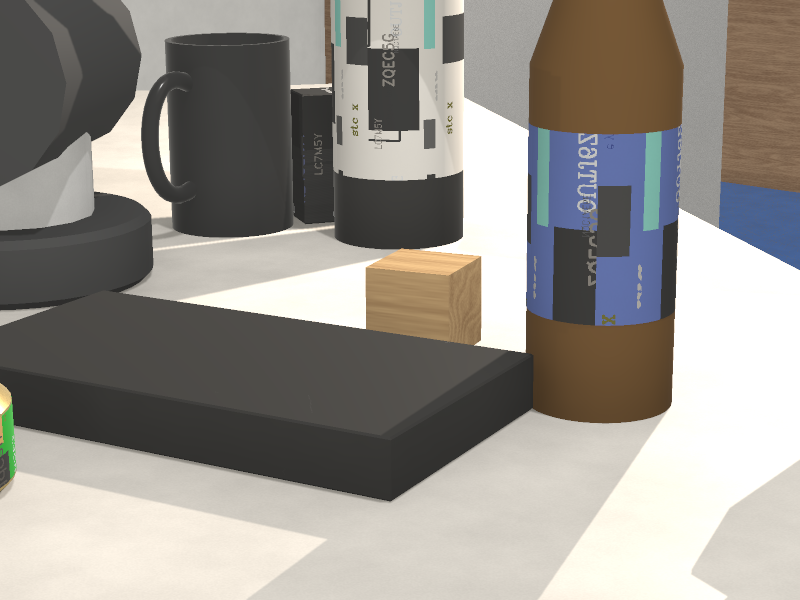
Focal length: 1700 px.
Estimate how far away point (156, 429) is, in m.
0.64
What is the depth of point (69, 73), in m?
0.82
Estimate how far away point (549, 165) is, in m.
0.66
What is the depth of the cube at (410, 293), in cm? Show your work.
True size ≈ 5.5 cm
Endpoints: (366, 290), (480, 300)
Size in pixels = sqrt((480 - 366)^2 + (300 - 290)^2) = 114 px
Depth = focal length * true size / size in pixels = 1700 * 5.5 / 114 = 82.0 cm
